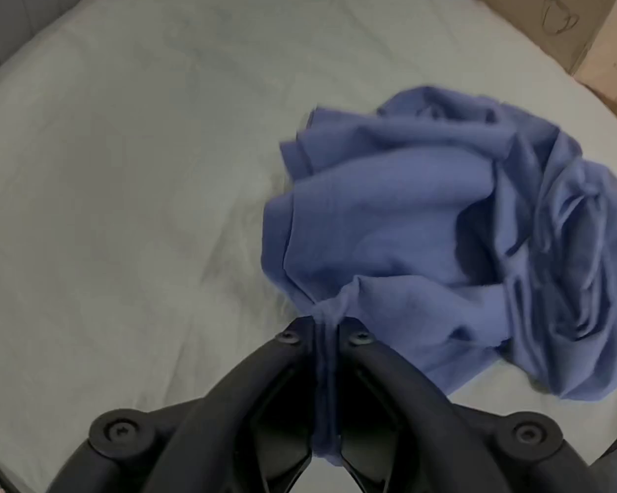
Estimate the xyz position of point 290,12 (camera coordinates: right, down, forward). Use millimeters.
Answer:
(-33, -343, 313)

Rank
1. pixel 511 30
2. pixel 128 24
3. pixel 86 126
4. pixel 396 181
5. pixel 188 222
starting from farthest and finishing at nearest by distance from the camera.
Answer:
pixel 511 30, pixel 128 24, pixel 86 126, pixel 188 222, pixel 396 181

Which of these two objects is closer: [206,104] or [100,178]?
[100,178]

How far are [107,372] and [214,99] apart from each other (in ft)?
0.75

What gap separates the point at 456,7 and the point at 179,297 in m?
0.81

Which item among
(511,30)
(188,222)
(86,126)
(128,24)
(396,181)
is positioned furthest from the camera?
(511,30)

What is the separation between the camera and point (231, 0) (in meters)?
0.34

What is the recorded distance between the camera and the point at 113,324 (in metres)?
0.14

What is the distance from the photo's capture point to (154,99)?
0.22 m

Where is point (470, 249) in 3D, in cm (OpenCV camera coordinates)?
(10.1, 0.5, 15.7)

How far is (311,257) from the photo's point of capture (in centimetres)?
14.3

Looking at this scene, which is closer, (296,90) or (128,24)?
(296,90)

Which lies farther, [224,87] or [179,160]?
[224,87]

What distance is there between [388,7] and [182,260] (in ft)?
1.73

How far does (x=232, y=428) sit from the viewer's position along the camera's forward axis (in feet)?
0.18

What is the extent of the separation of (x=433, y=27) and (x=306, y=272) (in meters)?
0.47

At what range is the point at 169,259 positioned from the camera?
0.519 ft

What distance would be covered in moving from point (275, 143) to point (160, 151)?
0.302 feet

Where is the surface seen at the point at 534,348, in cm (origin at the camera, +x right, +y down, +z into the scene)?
(14.1, 7.3, 13.4)

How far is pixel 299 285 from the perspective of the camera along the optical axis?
0.472 feet

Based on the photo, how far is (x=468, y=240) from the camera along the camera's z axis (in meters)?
0.16

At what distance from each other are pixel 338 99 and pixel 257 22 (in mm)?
208

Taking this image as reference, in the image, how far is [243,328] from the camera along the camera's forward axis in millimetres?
146
